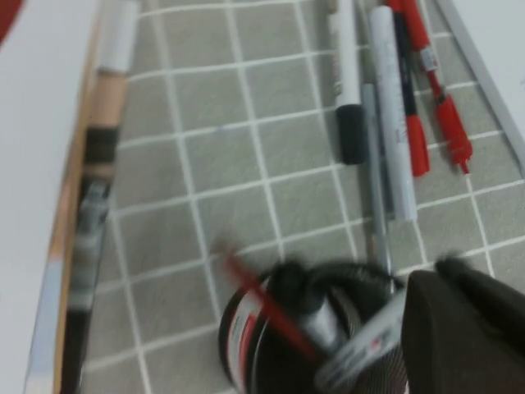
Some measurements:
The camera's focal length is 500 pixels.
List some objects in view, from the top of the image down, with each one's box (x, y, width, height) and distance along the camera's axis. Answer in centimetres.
- red pen: [401, 0, 72, 174], 34.1 cm
- white board: [0, 0, 100, 394], 27.9 cm
- red pen: [386, 0, 44, 176], 33.2 cm
- white board: [437, 0, 88, 173], 35.9 cm
- white marker: [327, 0, 41, 165], 33.0 cm
- white marker: [370, 6, 47, 214], 33.5 cm
- gray pen: [362, 84, 29, 189], 33.4 cm

